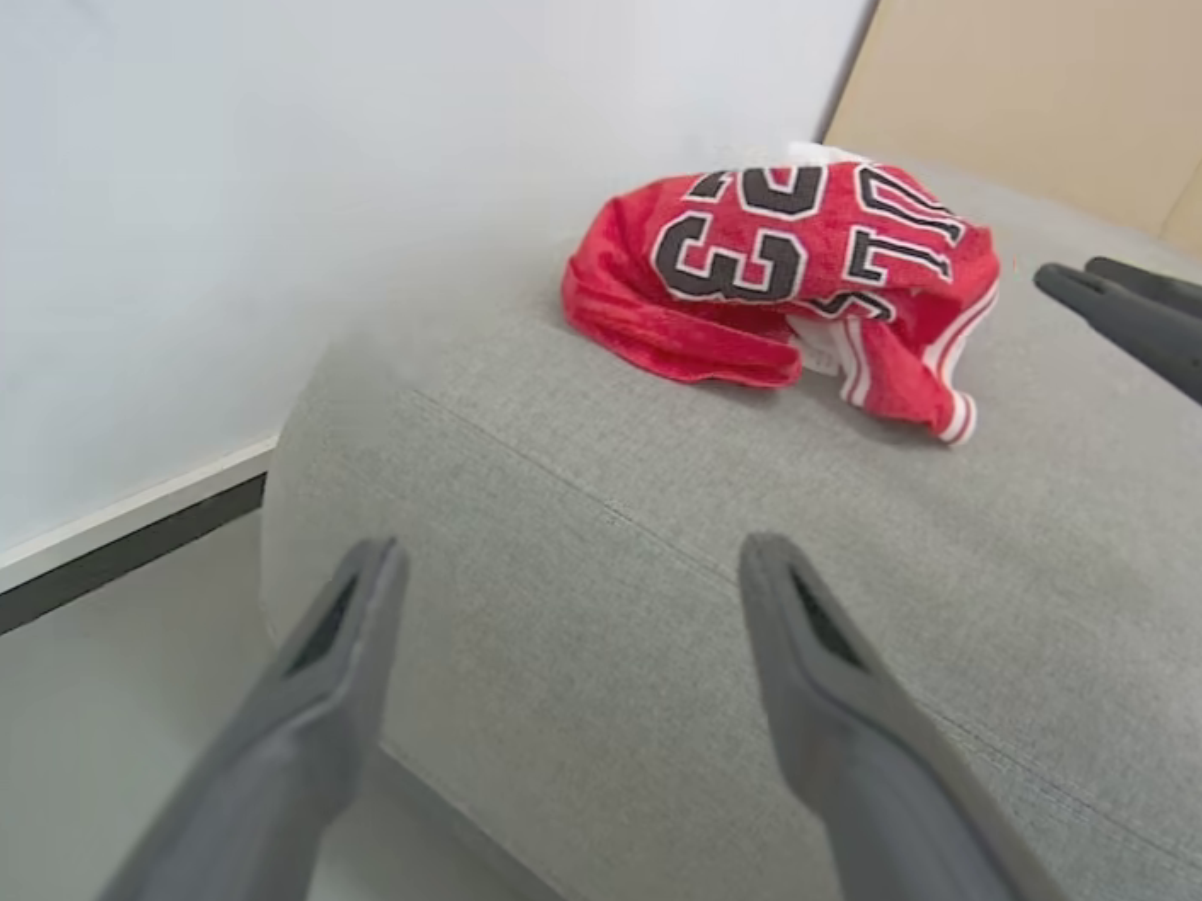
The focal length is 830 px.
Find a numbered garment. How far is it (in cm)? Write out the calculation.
Pixel: (790, 269)
Edge pixels: (589, 227), (980, 317)
Size in pixels = sqrt((980 - 589)^2 + (317 - 227)^2) = 401 px
Actual size ≈ 21.2 cm
Depth = focal length * actual size / size in pixels = 830 * 21.2 / 401 = 43.9 cm
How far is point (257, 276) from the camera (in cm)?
67.4
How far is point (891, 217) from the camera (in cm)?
40.1
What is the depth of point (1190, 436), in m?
0.49
